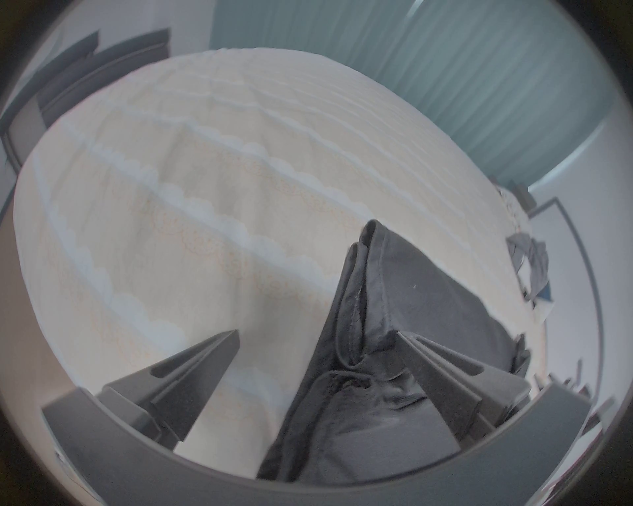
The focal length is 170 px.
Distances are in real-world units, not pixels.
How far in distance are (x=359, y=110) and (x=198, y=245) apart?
1.269 ft

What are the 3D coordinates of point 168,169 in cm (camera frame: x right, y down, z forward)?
(-11.8, -6.7, 10.3)

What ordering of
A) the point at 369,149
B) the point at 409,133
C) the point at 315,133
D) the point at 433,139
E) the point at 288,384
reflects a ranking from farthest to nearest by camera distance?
the point at 433,139 > the point at 409,133 > the point at 369,149 > the point at 315,133 > the point at 288,384

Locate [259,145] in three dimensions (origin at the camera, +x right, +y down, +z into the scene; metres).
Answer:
(-0.054, -0.105, 0.146)

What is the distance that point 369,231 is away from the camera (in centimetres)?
14.1

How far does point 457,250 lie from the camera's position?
0.207 m

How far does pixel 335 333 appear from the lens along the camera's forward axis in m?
0.101

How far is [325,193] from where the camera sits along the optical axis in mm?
150

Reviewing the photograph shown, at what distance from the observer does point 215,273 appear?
93mm

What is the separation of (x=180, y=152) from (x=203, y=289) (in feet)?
0.408

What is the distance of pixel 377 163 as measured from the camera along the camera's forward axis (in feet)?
0.680

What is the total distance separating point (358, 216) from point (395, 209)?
58 millimetres

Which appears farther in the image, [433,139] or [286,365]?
[433,139]

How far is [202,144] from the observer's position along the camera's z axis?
4.89 inches

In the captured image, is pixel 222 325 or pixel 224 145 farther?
pixel 224 145

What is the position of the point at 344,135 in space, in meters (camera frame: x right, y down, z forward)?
(0.041, -0.163, 0.208)

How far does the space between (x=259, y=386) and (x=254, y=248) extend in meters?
0.084

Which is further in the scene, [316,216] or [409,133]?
[409,133]

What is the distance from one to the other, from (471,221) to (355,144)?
0.301 meters

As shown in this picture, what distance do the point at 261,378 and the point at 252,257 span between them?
0.237 ft

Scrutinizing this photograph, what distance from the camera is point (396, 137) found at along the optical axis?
0.285 meters

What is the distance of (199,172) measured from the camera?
0.114m

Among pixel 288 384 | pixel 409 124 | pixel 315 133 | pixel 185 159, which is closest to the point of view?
pixel 288 384
